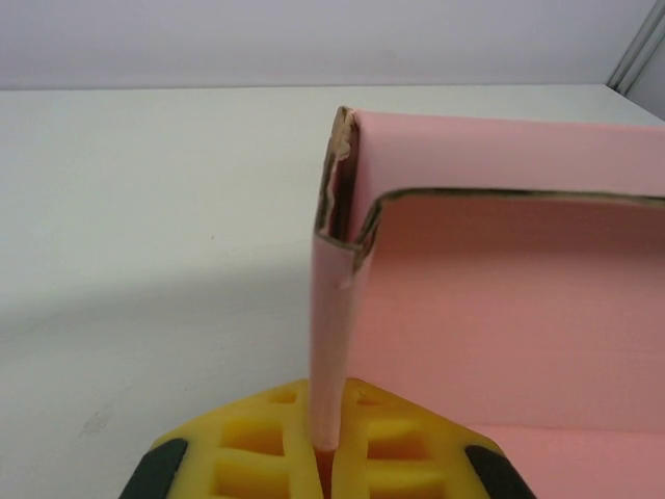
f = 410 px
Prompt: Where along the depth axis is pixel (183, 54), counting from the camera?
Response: About 47.2 cm.

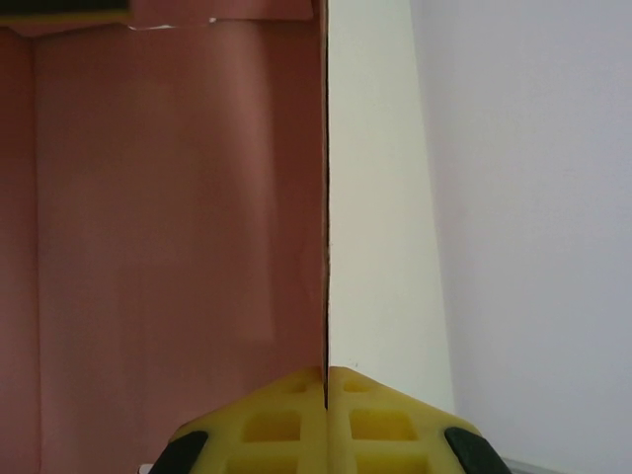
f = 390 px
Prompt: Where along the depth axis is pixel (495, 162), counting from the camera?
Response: About 46.7 cm.

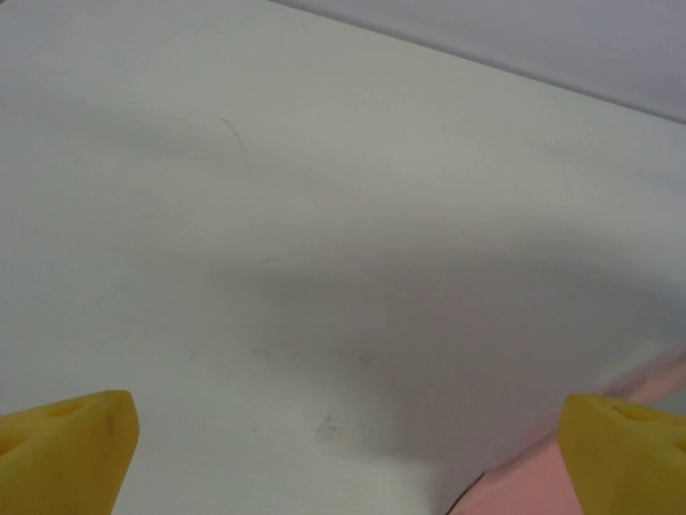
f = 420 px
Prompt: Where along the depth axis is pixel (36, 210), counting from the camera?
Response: About 29.0 cm.

